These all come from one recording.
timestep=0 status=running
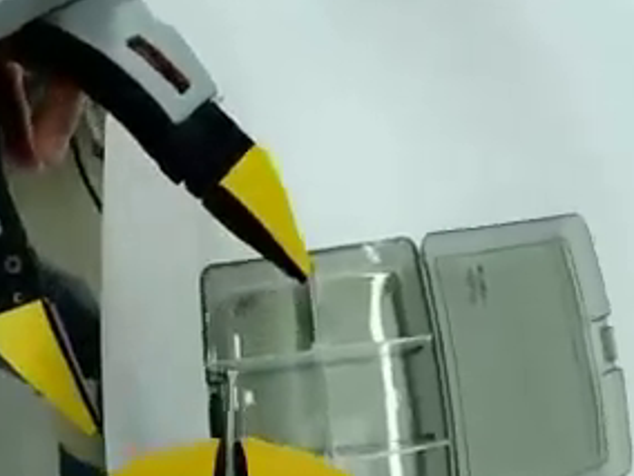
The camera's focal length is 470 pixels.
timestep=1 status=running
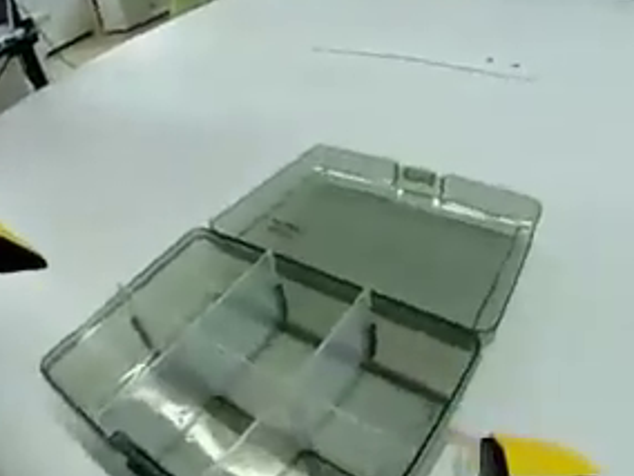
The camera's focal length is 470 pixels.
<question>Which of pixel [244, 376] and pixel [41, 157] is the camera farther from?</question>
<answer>Pixel [41, 157]</answer>
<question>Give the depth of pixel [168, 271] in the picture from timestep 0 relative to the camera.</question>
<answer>29.3 centimeters</answer>
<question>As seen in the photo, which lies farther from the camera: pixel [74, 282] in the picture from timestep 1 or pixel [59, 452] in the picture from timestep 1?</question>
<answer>Pixel [74, 282] in the picture from timestep 1</answer>
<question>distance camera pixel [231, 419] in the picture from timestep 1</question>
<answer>21.3 centimeters</answer>
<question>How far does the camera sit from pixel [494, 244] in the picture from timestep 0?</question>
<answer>26.9 centimeters</answer>
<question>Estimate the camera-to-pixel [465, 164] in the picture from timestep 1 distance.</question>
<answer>35.1 centimeters</answer>
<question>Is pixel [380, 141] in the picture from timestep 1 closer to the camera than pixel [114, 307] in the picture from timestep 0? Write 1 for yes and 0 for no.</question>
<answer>0</answer>
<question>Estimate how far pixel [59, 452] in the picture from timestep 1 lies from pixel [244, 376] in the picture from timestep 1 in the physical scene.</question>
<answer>10.6 centimeters</answer>
